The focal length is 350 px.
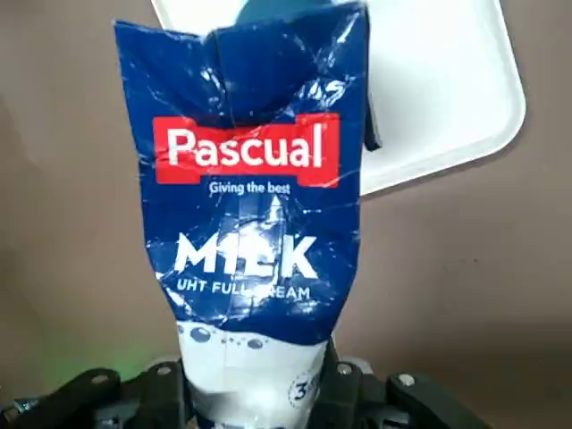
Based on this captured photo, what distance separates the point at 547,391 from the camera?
0.329m

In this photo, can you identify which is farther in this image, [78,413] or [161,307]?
[161,307]

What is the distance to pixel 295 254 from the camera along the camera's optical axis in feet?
0.283

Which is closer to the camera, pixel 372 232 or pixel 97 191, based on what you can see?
pixel 372 232

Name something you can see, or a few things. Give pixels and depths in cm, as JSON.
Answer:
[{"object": "carton", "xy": [260, 224], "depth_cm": 8.7}]

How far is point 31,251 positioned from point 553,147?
618mm

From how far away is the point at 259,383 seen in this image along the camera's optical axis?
97mm

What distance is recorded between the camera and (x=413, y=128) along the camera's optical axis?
295 mm

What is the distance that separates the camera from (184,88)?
0.080 metres

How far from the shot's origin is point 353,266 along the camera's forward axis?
0.086 m

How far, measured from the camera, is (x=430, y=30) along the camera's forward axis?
0.892 ft

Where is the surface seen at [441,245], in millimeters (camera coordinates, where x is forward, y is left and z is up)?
(321, -144, -27)

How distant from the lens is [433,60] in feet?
0.907

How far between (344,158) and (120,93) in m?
0.372

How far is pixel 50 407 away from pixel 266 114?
9.6cm

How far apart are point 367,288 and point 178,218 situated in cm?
29.4

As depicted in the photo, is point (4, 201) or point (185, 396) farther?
point (4, 201)

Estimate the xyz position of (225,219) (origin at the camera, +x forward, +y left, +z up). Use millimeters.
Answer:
(89, 16, -1)
